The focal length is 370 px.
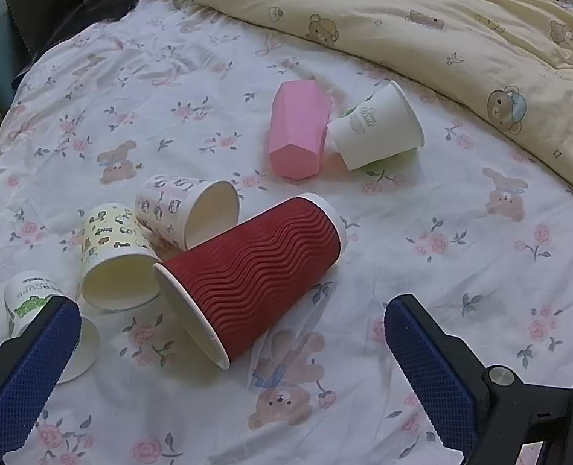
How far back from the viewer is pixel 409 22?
42.1 cm

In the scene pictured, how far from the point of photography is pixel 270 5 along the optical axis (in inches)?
20.70

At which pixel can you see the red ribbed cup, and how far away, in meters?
(253,278), 0.234 meters

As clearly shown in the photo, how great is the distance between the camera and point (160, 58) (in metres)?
0.533

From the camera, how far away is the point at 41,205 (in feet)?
1.175

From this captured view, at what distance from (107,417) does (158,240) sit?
153 mm

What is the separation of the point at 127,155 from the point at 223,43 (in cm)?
28.0

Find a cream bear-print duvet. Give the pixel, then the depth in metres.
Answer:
(489, 3), 0.469 metres

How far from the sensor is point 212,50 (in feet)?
1.771

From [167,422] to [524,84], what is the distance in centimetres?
47.2

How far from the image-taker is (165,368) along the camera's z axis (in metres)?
0.262

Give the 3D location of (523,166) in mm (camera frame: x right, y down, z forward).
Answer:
(258, -62, 338)

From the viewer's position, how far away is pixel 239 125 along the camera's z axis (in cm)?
43.2

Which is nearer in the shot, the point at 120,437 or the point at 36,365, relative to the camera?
the point at 36,365

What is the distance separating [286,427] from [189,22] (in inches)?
27.52

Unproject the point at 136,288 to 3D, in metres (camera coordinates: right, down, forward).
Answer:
(-0.121, 0.048, 0.283)

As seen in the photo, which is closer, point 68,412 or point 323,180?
point 68,412

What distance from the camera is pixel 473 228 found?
1.011 ft

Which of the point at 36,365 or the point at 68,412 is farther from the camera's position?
the point at 68,412
